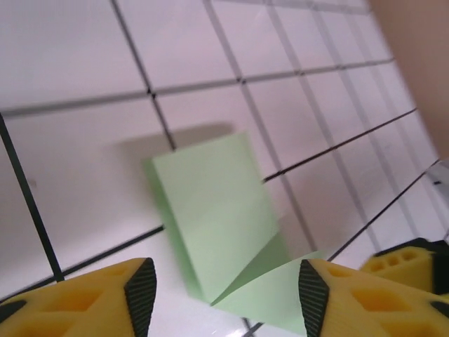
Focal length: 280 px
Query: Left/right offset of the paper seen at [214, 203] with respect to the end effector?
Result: Left 0.9 cm
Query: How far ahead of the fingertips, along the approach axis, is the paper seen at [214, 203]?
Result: 11.9 cm
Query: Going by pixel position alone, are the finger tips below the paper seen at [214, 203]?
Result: Yes
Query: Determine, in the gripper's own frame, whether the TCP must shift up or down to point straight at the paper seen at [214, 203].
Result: Down
